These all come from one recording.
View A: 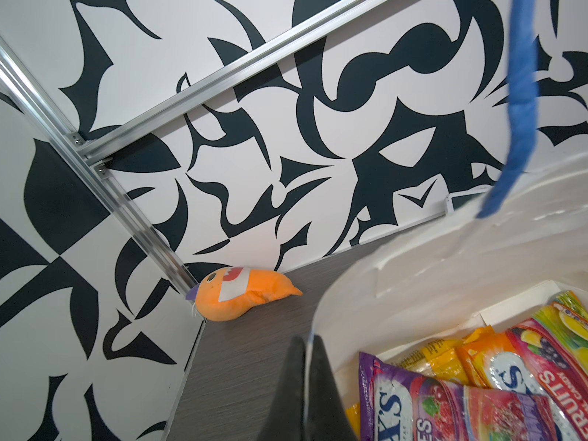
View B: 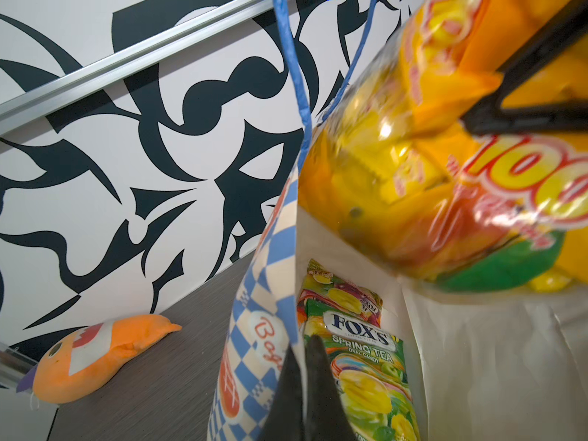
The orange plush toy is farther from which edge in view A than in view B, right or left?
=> left
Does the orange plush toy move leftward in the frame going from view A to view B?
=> yes
